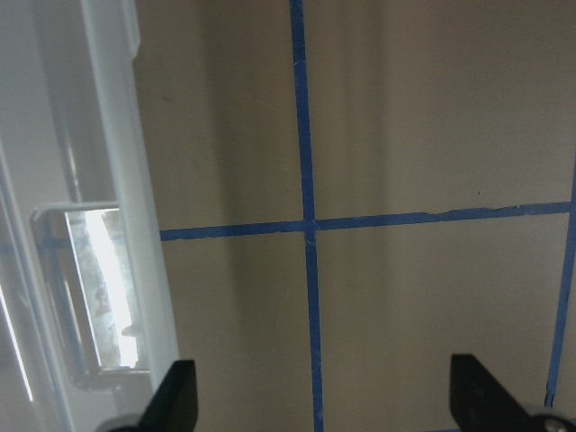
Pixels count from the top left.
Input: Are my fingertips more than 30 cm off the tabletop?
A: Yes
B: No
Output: B: No
